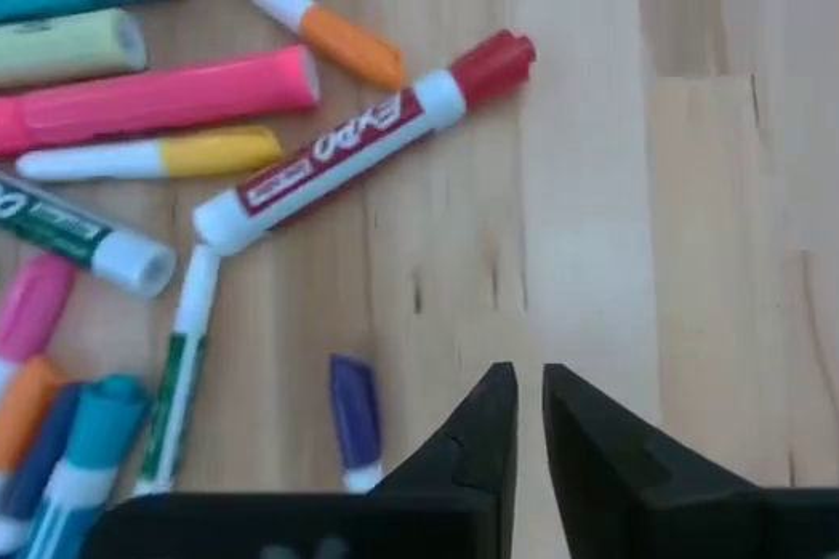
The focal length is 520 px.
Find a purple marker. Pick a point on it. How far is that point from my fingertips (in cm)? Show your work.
Where the fingertips would meet: at (529, 379), depth ≈ 10.9 cm
Purple marker: at (354, 420), depth ≈ 16.7 cm
Forward = object depth - fingertip depth = 16.7 - 10.9 = 5.8 cm
Right of the fingertips ≈ -5.0 cm
Down from the fingertips ≈ 2.3 cm
Distance = sqrt(forward^2 + right^2 + down^2) = sqrt(5.8^2 + (-5.0)^2 + 2.3^2) = 8.0 cm
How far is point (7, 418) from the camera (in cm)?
16.8
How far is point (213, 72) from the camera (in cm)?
16.5
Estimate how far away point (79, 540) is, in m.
0.165
